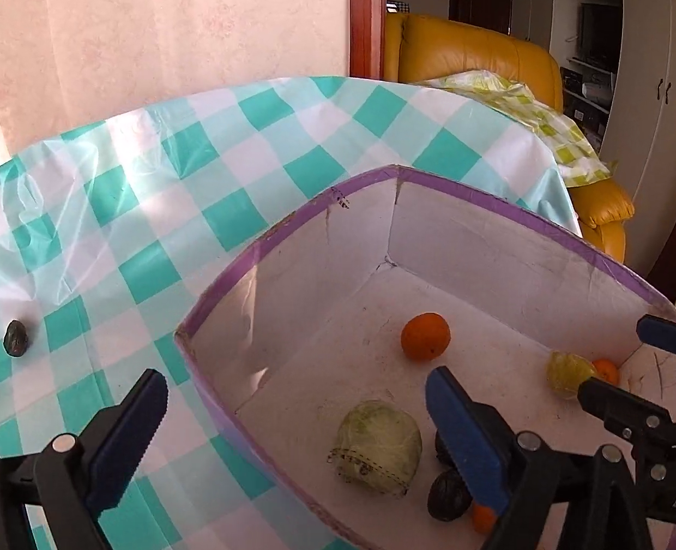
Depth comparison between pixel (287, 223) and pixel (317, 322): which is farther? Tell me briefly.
Looks like pixel (317, 322).
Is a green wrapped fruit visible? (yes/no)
yes
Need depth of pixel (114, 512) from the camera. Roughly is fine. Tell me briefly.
0.15 metres from the camera.
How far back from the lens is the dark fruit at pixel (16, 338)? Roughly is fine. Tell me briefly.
I'd say 0.22 metres.
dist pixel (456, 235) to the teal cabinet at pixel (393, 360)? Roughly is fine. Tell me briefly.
I can't spot any teal cabinet.
